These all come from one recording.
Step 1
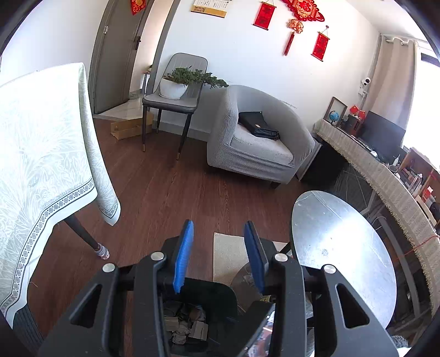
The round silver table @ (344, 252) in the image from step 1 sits 0.29 m from the camera.
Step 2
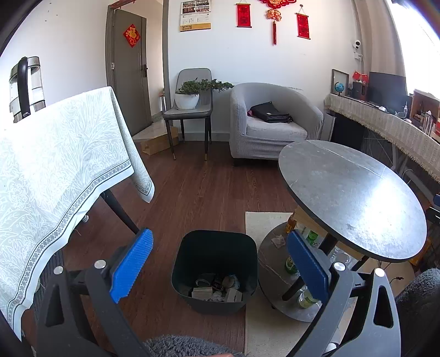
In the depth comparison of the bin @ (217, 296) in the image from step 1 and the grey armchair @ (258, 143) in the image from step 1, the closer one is the bin.
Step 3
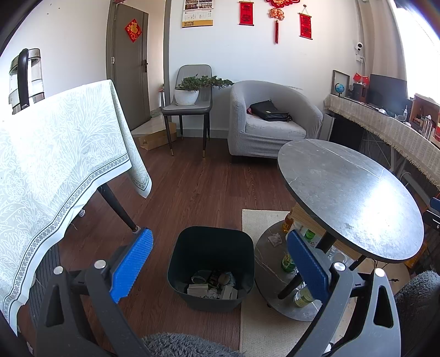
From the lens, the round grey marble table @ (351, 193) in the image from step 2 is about 0.27 m away.
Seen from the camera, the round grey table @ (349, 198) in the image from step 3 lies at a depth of 0.26 m.
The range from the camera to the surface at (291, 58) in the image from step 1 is 1.17 m.
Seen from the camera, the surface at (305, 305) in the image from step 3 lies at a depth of 0.37 m.
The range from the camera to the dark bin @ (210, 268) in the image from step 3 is 0.64 m.
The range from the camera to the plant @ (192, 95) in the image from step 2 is 1.29 m.
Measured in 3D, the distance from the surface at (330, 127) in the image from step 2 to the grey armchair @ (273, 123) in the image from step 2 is 0.75 m.
